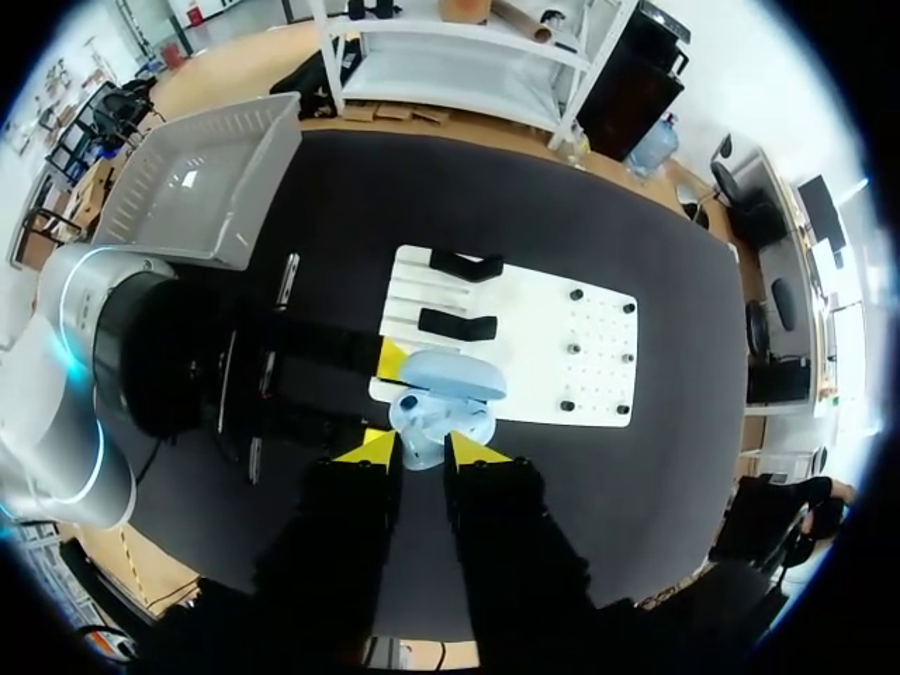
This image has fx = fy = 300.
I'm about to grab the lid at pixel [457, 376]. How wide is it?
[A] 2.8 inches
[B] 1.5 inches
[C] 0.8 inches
[C]
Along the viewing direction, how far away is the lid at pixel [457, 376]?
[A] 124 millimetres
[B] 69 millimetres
[A]
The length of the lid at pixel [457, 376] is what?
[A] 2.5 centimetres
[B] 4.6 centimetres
[B]
